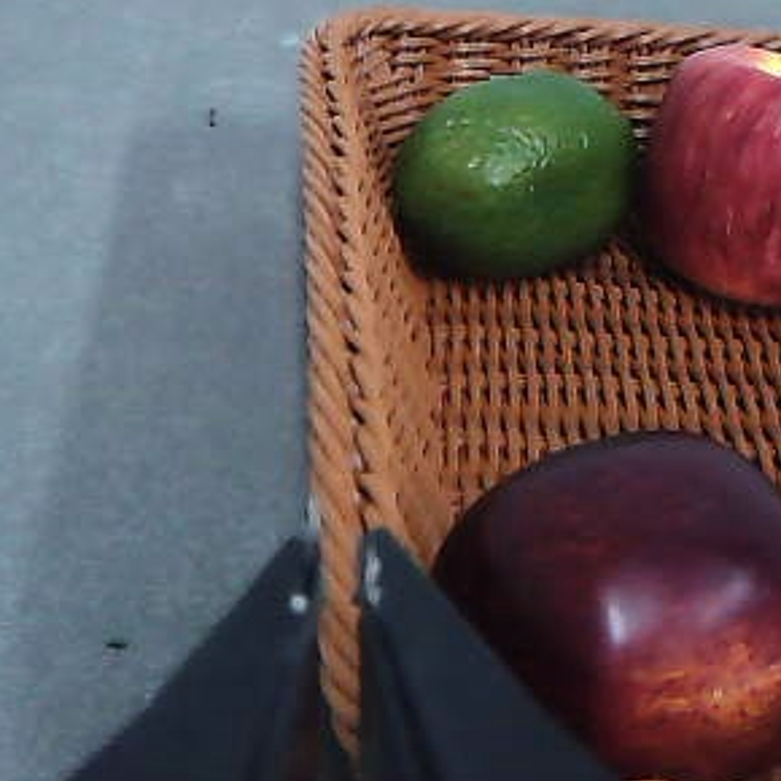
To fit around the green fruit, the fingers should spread 71 mm.
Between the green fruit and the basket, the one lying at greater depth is the green fruit.
